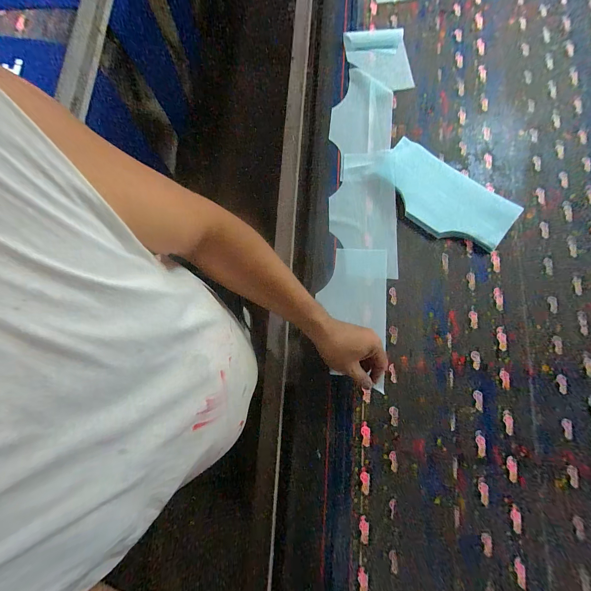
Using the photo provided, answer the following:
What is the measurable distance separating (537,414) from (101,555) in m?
0.67

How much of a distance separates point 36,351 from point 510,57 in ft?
3.47

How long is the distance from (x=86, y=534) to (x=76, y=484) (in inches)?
1.87

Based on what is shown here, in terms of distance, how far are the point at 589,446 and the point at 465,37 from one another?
94.6 cm

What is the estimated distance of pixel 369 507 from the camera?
48.6 centimetres

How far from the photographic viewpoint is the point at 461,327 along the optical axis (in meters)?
0.54

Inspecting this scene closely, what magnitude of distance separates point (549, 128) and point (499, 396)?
61.8 centimetres

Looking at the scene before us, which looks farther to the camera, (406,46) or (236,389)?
(406,46)

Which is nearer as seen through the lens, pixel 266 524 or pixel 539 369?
pixel 266 524

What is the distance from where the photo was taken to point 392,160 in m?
0.60

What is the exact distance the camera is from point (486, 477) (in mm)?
489

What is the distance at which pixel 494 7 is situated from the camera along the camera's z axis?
716 millimetres

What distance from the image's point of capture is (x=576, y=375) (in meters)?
0.52

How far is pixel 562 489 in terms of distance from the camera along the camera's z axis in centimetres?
48.1

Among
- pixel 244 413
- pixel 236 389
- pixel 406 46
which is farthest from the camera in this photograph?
pixel 406 46

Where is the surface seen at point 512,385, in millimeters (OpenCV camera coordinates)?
(407, 169, 517)

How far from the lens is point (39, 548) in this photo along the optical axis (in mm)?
182

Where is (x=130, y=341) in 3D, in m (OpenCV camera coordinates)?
(-0.131, 0.036, 0.218)

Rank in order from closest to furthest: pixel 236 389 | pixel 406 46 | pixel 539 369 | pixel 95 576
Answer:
pixel 95 576
pixel 236 389
pixel 539 369
pixel 406 46

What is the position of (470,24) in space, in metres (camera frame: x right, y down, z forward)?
(0.442, -0.687, 0.697)

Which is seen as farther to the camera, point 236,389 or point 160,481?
point 236,389

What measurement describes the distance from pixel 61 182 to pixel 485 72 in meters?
0.91

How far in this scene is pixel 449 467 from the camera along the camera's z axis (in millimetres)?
492
